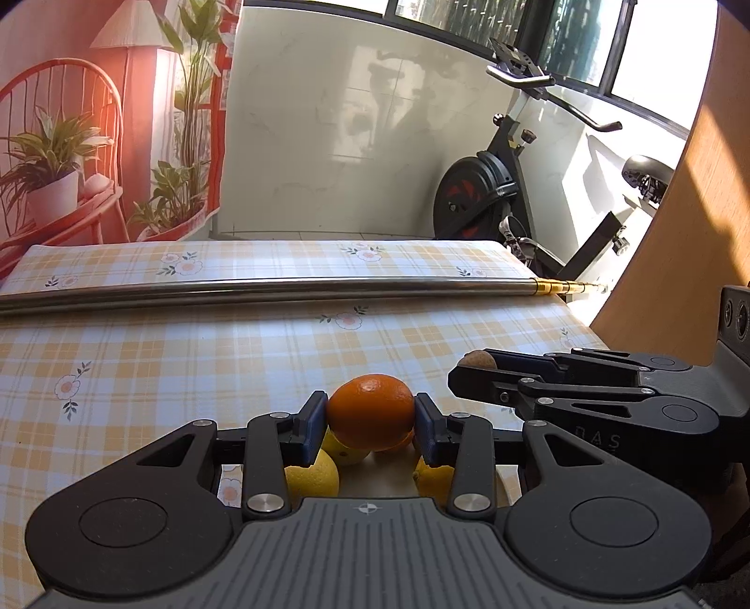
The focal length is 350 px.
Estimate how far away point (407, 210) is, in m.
1.647
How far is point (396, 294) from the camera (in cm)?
44.6
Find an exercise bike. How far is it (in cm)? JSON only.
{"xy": [480, 197], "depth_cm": 123.8}
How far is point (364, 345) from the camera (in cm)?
38.2
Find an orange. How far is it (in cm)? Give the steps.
Pixel: (371, 411)
Edges: (370, 374), (370, 450)
Size in pixels = 450 − 374 = 76 px
True size ≈ 3.2 cm
Distance = focal length × true size ÷ size in pixels = 350 × 3.2 ÷ 76 = 14.7 cm
